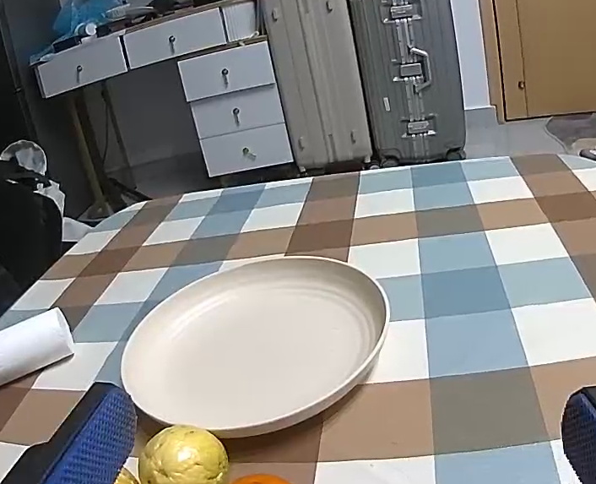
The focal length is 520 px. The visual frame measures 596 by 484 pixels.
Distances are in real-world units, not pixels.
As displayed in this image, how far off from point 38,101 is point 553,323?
94.29 inches

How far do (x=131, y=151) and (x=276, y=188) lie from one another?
7.435 ft

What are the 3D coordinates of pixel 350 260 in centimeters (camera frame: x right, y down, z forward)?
(5.1, 1.8, 50.0)

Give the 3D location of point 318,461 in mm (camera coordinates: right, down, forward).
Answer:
(10, 130, 289)

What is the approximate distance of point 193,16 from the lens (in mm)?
1962

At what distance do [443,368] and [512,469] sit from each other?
98 mm

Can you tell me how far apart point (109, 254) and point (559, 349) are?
542mm

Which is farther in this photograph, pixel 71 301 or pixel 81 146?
pixel 81 146

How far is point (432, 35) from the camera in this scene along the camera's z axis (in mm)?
2005

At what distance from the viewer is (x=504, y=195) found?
556mm

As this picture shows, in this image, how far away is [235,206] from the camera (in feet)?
2.307

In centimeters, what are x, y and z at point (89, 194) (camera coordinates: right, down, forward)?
(-106.8, -24.0, 248.8)

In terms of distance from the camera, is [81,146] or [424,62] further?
[81,146]

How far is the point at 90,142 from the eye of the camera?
2434 millimetres

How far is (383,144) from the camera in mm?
2237

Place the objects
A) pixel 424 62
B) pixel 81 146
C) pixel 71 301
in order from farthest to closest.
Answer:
pixel 81 146
pixel 424 62
pixel 71 301

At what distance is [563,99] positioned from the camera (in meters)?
2.537

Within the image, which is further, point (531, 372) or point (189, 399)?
point (189, 399)

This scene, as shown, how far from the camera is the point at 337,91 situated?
216.9 cm

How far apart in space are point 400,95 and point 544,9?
107.2cm

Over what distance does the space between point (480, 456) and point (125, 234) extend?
575 millimetres

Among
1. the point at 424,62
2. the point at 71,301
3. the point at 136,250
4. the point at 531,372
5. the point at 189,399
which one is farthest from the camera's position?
the point at 424,62

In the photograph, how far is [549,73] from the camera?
2.488 meters
